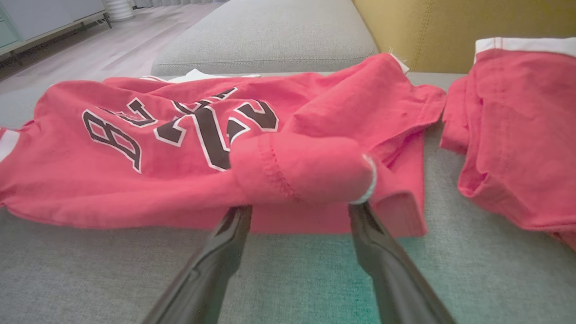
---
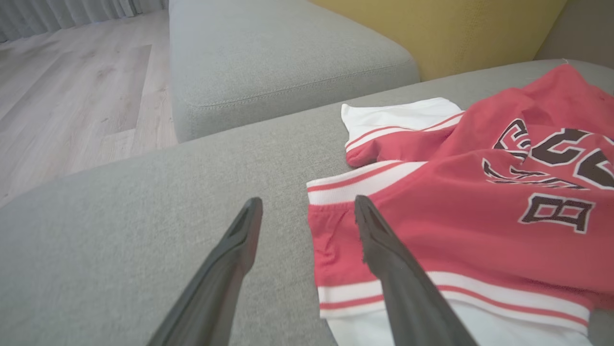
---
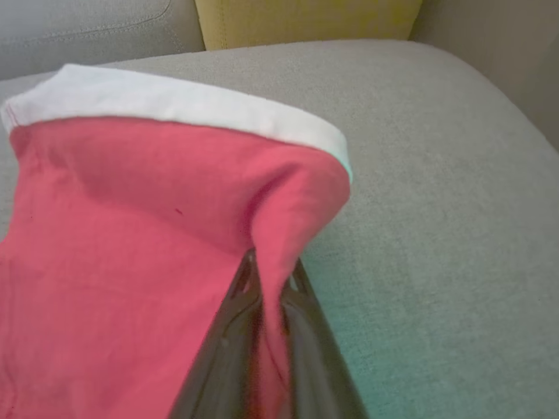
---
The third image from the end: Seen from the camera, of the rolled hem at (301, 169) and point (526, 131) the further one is point (526, 131).
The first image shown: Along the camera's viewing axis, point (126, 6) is 2.87m out.
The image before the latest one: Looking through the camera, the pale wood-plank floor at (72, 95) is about 1.21m away.
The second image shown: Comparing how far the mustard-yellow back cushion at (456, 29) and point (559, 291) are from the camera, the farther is the mustard-yellow back cushion at (456, 29).
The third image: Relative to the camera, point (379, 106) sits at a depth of 0.25m.
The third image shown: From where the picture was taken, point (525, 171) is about 0.22m away.
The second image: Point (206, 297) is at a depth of 0.06m.
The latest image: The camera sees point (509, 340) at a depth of 0.15m.
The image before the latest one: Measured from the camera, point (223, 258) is 0.07m away.
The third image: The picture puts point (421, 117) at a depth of 0.25m.
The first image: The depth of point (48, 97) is 0.22m.
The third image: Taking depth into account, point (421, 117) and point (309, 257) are 0.16m apart.
